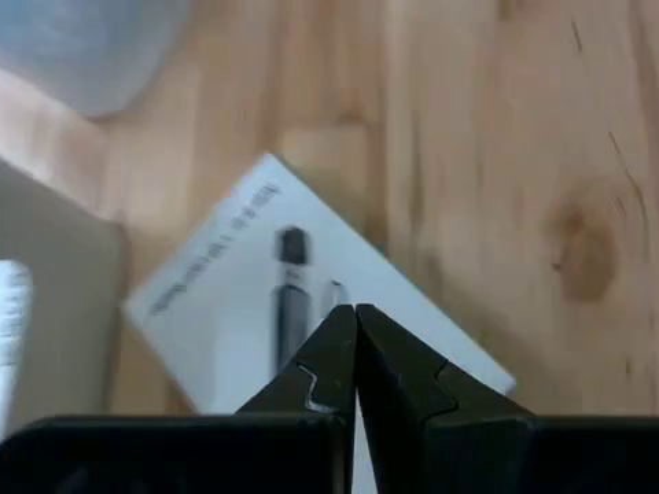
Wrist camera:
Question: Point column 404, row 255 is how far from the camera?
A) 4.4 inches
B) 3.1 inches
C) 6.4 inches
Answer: C)

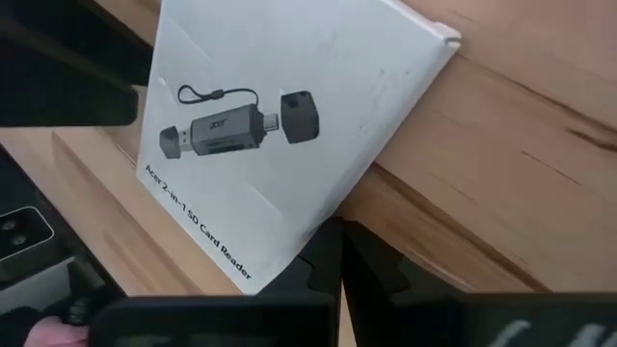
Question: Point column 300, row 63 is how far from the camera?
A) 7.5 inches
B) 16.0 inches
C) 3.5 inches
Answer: C)

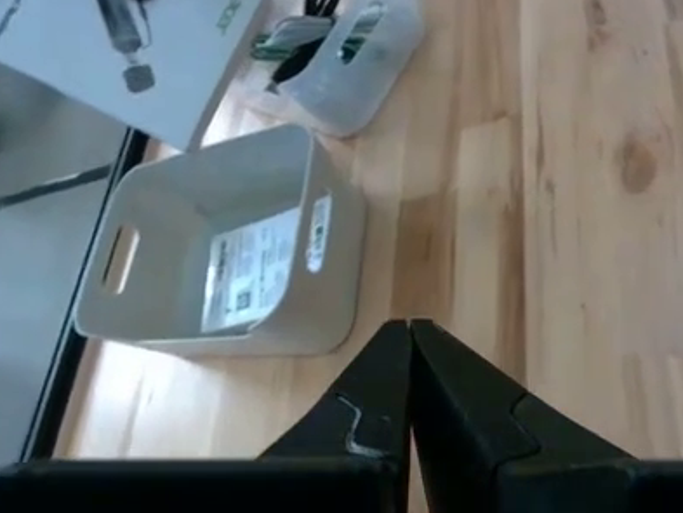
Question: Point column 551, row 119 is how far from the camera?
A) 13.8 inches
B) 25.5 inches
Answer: A)

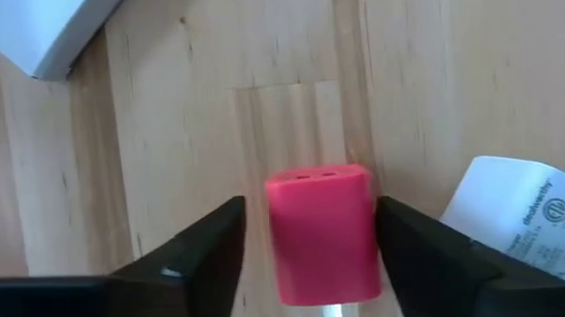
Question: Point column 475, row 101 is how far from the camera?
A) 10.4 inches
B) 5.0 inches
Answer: B)

